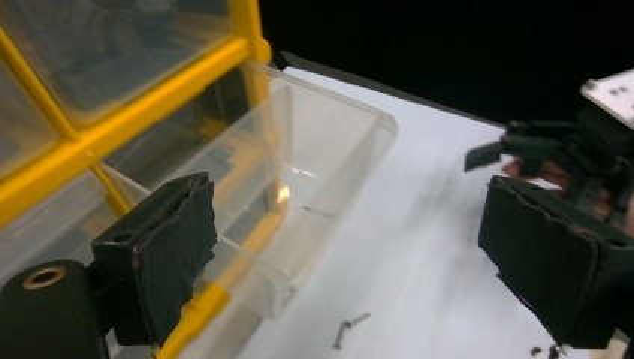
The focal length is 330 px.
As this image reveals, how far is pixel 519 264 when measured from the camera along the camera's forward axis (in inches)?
3.06

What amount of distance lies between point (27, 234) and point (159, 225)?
113 mm

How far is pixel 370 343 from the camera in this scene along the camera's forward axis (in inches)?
11.38

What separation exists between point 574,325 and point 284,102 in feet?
0.622

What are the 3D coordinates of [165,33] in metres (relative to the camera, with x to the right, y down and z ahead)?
(-0.079, -0.076, 0.168)

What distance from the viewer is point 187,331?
272 mm

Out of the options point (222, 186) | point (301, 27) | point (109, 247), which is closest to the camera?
point (109, 247)

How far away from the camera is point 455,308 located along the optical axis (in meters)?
0.310

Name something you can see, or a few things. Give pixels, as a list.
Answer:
- clear drawer (313, 172)

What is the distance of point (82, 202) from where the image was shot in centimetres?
15.1

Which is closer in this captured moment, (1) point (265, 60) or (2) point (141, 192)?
(2) point (141, 192)

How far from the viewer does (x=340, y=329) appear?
29.6 centimetres

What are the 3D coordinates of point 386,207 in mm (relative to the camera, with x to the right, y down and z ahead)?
(84, 33, 392)

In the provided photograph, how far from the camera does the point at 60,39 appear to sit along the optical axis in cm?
12.9

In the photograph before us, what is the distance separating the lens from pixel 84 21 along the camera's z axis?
134 mm

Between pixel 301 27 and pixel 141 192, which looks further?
pixel 301 27

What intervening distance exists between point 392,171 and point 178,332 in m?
0.303

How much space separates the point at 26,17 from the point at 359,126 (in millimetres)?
163
